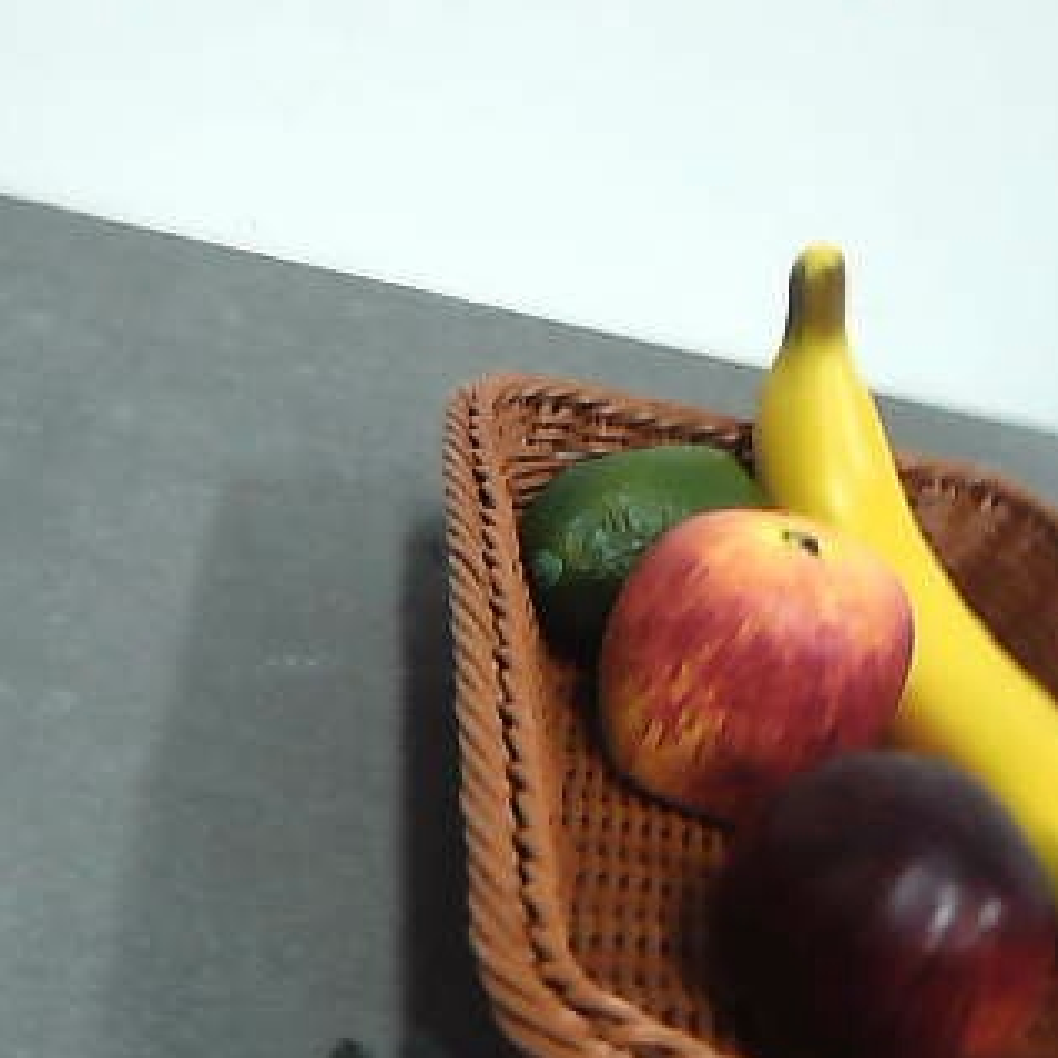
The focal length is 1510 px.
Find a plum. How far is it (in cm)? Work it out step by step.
Position in the image: (899, 919)
Opposite edges: (715, 875), (1052, 967)
Apparent span = √((1052 − 715)² + (967 − 875)²) = 349 px
Actual span ≈ 6.4 cm
Depth = focal length × actual span / apparent span = 1510 × 6.4 / 349 = 27.7 cm
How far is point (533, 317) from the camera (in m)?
0.72
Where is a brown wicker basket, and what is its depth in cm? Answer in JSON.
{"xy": [630, 1056], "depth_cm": 21.8}
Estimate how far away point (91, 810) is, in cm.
33.3
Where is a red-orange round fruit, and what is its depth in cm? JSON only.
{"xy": [750, 650], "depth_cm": 33.0}
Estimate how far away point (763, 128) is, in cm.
66.9
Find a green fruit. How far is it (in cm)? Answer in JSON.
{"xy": [613, 530], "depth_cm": 39.0}
